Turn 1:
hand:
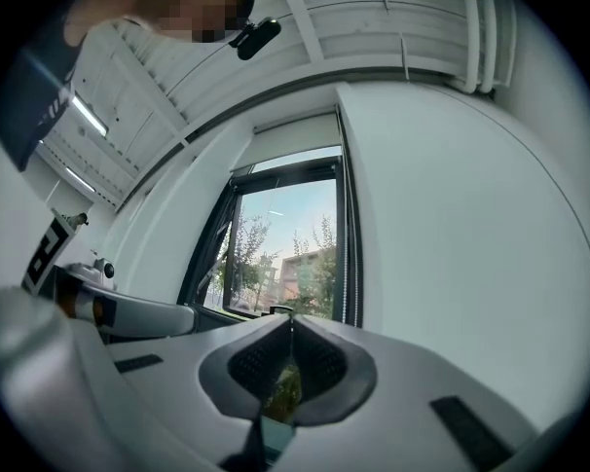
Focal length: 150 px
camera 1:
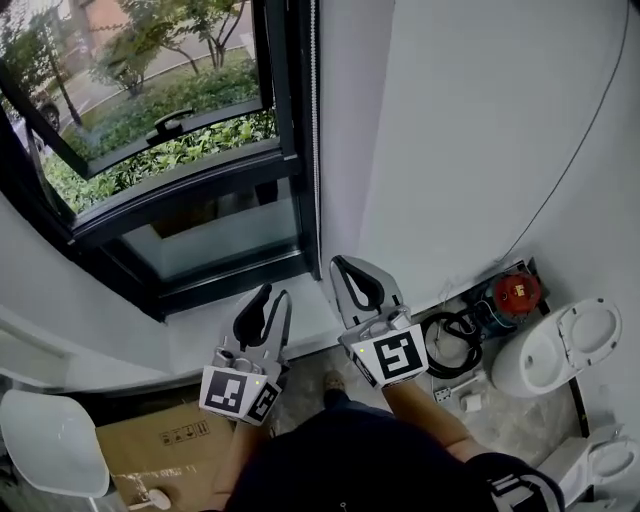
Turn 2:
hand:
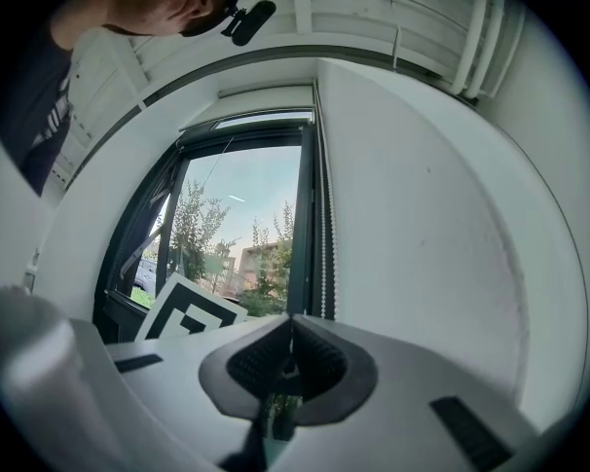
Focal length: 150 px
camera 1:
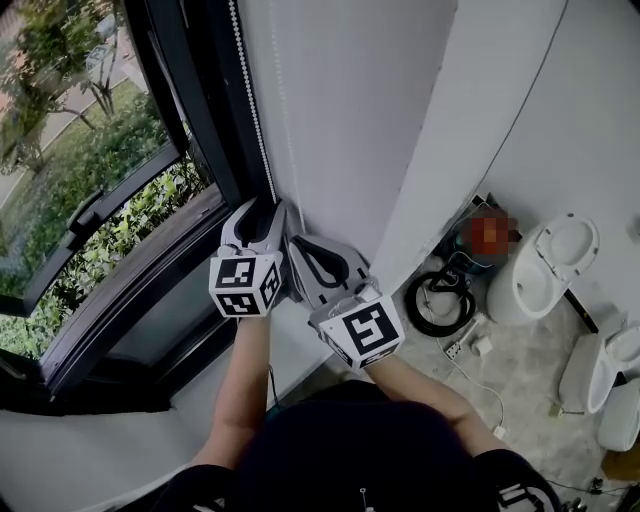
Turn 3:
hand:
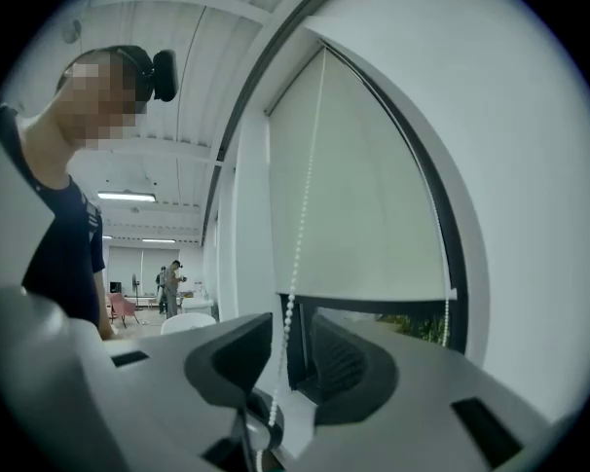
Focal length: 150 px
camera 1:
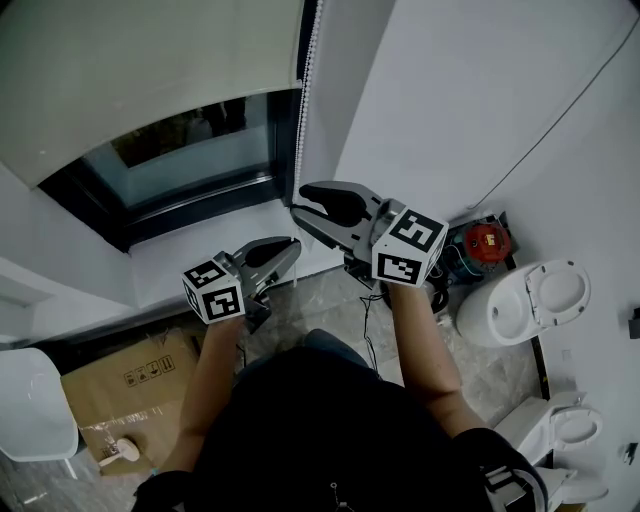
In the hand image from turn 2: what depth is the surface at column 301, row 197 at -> 0.365 m.
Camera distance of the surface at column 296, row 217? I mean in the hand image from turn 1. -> 0.781 m.
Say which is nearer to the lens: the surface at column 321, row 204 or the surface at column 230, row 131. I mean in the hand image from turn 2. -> The surface at column 321, row 204.
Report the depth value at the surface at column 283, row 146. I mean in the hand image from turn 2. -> 0.609 m.
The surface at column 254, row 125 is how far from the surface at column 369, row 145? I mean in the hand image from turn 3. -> 0.987 m.
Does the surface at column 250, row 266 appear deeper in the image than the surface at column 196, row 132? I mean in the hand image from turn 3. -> No.
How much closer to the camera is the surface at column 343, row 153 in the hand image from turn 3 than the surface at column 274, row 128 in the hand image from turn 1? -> 0.589 m.
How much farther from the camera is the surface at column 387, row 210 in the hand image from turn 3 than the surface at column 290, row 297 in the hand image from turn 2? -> 0.112 m.
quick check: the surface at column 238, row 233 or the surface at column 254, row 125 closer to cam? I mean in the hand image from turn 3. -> The surface at column 238, row 233.
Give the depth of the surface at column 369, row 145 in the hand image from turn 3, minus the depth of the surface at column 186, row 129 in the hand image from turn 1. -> -0.847 m.
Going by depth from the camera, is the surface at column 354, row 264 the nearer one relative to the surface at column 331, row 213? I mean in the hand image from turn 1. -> Yes.
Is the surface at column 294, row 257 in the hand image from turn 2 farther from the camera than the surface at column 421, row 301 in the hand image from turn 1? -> Yes.
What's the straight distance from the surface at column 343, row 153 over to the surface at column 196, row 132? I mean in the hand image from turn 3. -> 1.948 m.
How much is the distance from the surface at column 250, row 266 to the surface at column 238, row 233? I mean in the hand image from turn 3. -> 0.179 m.
